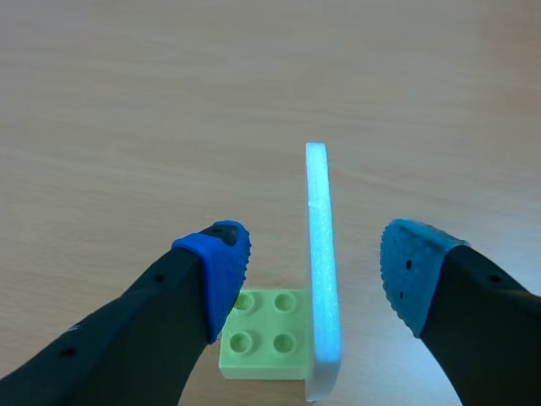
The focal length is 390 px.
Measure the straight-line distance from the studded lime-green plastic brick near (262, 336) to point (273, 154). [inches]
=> approx. 4.6 inches
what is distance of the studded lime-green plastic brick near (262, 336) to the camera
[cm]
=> approx. 14.4 centimeters
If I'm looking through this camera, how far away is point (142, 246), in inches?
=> approx. 7.6 inches
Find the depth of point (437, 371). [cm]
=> approx. 15.6 centimeters
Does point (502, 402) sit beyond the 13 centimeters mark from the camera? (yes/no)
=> no
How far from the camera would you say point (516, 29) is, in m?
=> approx. 0.322 meters
